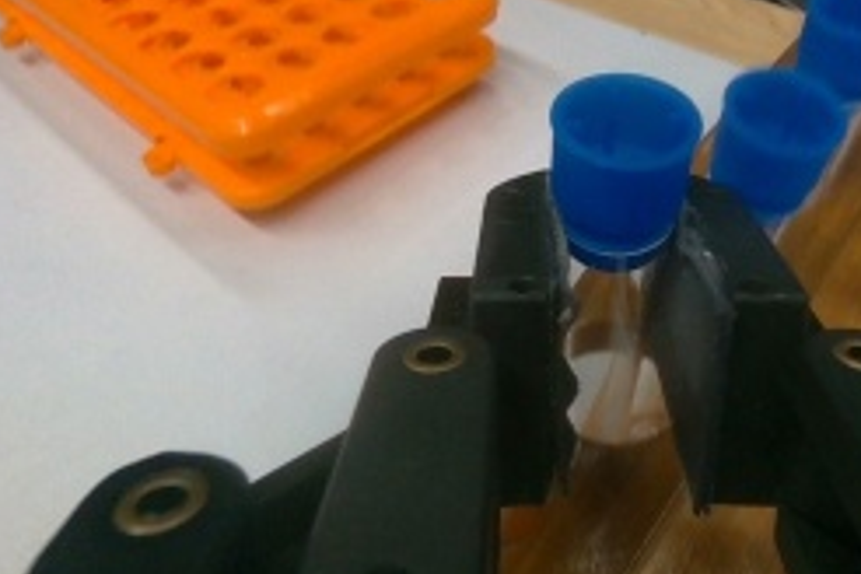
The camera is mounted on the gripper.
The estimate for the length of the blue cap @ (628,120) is 19 mm.
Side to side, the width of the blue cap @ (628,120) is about 13 mm.
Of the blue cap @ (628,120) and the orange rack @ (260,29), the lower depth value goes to the blue cap.
